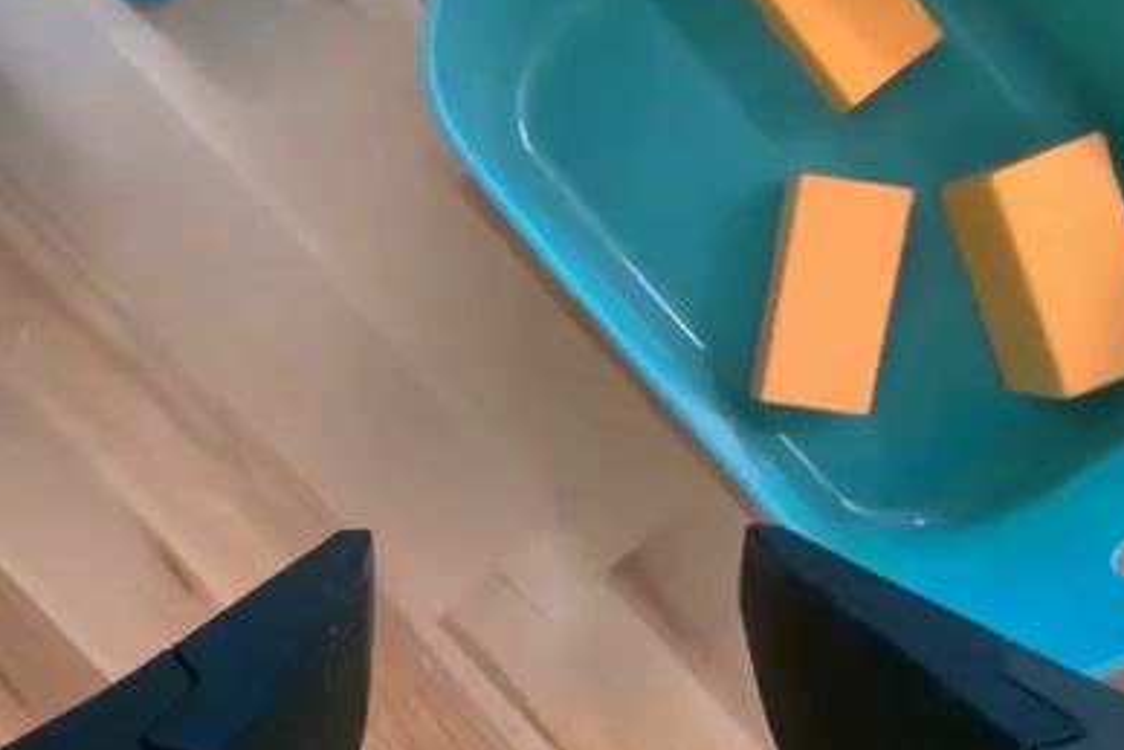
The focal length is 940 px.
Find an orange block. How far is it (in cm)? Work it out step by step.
Location: (1044, 227)
Opposite edges: (1022, 163), (1096, 386)
Apparent size = sqrt((1096 - 1022)^2 + (386 - 163)^2) = 235 px
Real size ≈ 5.9 cm
Distance = focal length * real size / apparent size = 940 * 5.9 / 235 = 23.6 cm
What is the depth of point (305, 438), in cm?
27.9
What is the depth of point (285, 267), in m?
0.27
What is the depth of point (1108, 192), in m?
0.23
